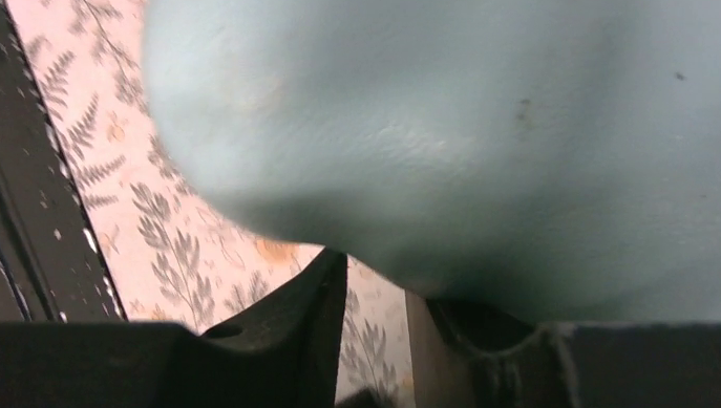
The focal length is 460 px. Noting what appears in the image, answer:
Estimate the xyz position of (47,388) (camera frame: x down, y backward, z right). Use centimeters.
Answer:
(1.3, -3.2, -2.2)

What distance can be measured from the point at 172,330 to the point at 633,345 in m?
0.035

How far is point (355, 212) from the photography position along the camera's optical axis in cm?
10.8

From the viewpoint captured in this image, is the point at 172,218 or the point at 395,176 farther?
the point at 172,218

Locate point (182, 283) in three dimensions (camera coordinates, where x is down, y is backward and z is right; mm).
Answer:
(54, -316, -122)

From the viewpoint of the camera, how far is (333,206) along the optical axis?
10.8 centimetres

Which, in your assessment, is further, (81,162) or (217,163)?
(81,162)

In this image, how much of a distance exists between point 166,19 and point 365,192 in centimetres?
5.9

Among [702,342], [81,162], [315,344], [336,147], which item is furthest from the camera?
[81,162]

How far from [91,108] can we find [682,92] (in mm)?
320

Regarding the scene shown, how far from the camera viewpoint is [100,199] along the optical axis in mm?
307

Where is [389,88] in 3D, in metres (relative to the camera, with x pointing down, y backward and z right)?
(-0.025, -0.099, 0.007)

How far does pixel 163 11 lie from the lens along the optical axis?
10.2cm

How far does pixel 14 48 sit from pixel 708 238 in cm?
37.2

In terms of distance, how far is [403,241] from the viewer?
0.112 meters

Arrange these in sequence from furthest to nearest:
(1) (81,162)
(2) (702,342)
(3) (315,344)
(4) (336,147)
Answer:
1. (1) (81,162)
2. (4) (336,147)
3. (3) (315,344)
4. (2) (702,342)

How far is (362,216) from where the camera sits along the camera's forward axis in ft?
0.357

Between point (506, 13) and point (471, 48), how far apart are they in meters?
0.010

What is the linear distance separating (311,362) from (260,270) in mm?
245

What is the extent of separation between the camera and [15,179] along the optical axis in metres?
0.303

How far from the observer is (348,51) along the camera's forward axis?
9.7 cm

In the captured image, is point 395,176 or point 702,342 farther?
point 395,176

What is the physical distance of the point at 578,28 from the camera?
0.310 ft
